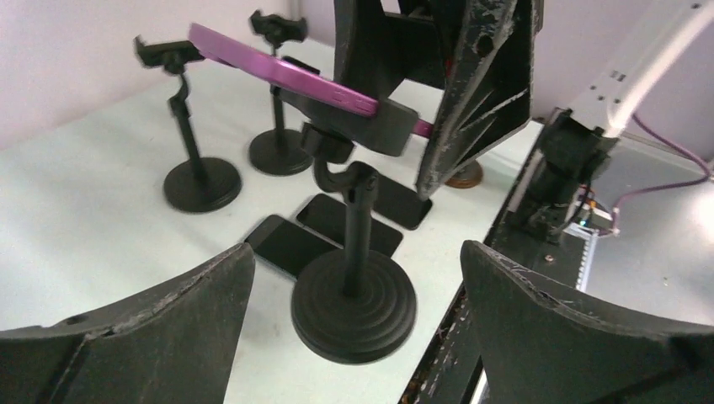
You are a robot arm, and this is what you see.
(1) Depth to point (48, 322), please. Measure in inches. Number only.
Solution: 15.5
(2) Range to point (547, 84) in inches? Number only.
Solution: 30.6
(3) How far off is point (143, 90) from whoever took this picture in inches? Number only.
Solution: 28.8
(4) distance from point (547, 84) to point (143, 90) in inches? Number only.
Solution: 33.4
(5) Does point (141, 136) appear closer to the camera than point (248, 225) in this picture? Reply YES or NO.
Solution: NO
(6) Find the distance between point (199, 372) and the camera. Measure in inches. Number only.
Solution: 3.9
